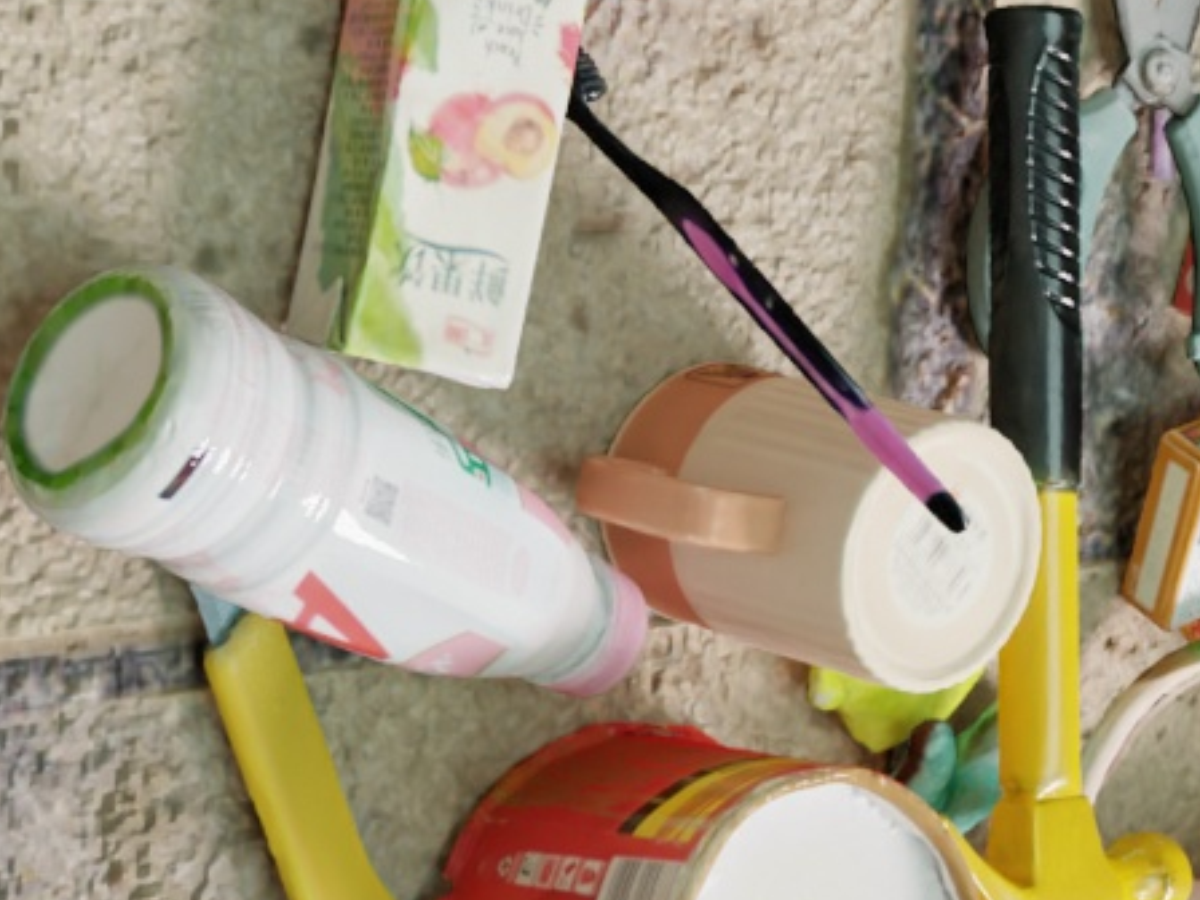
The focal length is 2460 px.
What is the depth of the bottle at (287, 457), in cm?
63.7
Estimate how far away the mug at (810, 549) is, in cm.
70.6
